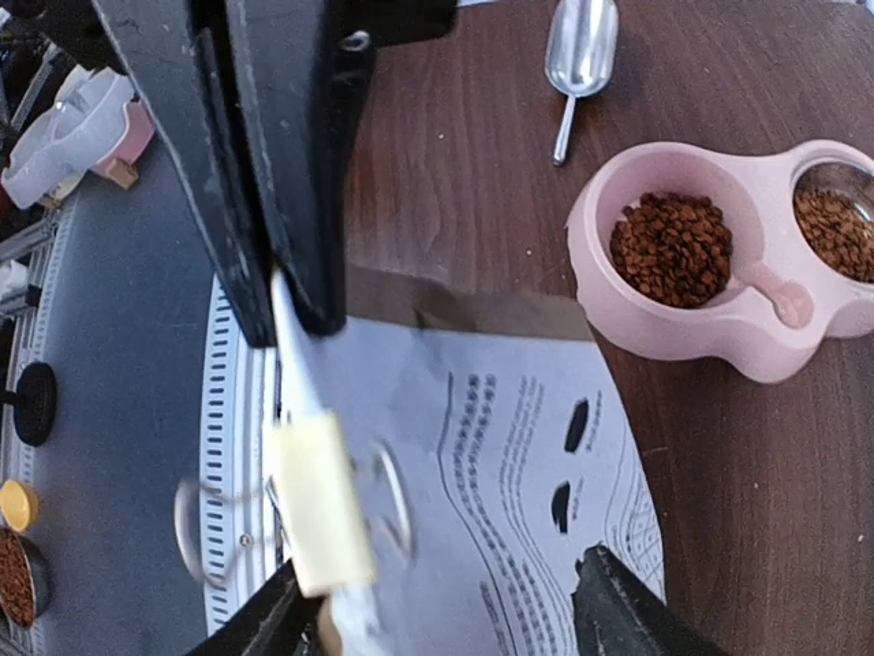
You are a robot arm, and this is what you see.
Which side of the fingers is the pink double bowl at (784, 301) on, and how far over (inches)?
right: 8.8
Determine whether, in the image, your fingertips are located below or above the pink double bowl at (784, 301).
below
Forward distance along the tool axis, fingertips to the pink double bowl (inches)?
6.8
